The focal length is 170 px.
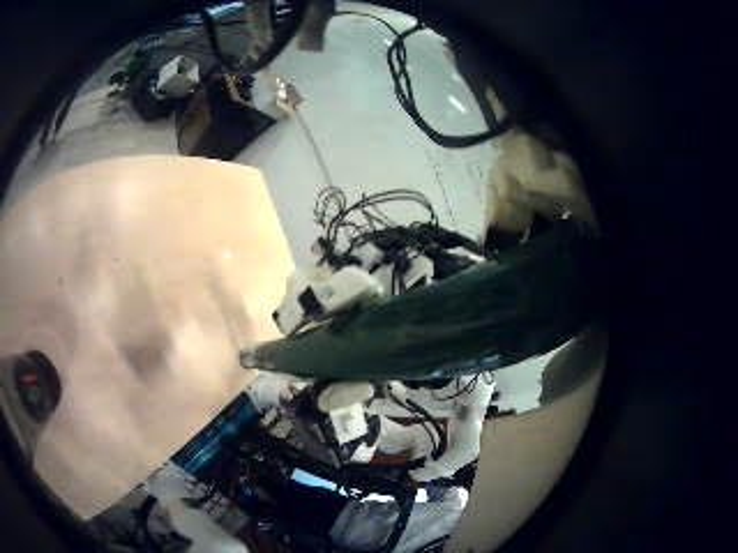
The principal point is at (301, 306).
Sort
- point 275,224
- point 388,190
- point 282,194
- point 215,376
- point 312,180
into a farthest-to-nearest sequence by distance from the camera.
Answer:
1. point 282,194
2. point 312,180
3. point 388,190
4. point 275,224
5. point 215,376

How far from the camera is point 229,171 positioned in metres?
0.505

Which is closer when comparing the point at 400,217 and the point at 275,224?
the point at 275,224

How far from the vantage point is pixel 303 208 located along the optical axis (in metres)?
1.088

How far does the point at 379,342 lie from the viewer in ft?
0.200

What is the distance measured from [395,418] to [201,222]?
1.920 meters

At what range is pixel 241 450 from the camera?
442mm

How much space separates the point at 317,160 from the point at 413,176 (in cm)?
60.6

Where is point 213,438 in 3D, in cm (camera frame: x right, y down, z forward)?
(-26.3, 40.0, 40.0)

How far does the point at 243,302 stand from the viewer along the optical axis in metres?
0.522

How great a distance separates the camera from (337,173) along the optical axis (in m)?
0.888

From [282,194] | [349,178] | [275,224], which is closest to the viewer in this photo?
[275,224]

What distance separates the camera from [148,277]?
0.304 meters

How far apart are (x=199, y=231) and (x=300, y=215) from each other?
0.866 m

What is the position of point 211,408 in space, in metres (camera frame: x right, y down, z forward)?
(-0.236, 0.271, 0.381)

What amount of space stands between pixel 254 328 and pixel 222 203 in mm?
426

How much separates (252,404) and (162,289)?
45.7 cm

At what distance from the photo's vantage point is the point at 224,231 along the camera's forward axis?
1.597 ft

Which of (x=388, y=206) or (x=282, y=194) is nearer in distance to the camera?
(x=388, y=206)

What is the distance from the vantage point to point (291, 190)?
1.067m

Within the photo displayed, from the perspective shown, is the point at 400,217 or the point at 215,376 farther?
the point at 400,217

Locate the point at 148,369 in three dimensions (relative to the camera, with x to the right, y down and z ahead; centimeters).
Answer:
(-32.8, 13.7, 28.1)

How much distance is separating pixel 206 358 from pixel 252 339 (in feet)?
0.532
